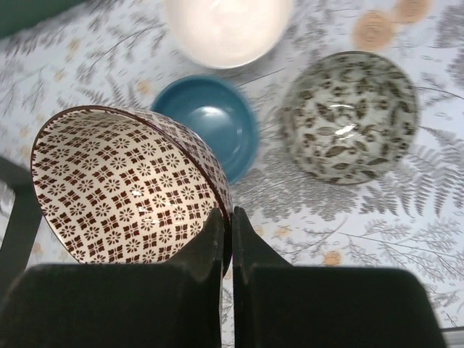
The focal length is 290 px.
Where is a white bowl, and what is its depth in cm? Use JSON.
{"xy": [222, 34], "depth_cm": 30.5}
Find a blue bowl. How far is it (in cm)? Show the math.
Location: (204, 103)
Edge pixels: (174, 82), (254, 156)
Size in pixels = √((254 - 174)² + (156 - 82)²) = 109 px
Actual size ≈ 10.8 cm
Depth = focal length × actual size / size in pixels = 290 × 10.8 / 109 = 28.7 cm
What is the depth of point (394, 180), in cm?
30.9
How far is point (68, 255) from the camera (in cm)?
38.4
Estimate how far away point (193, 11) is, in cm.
30.5
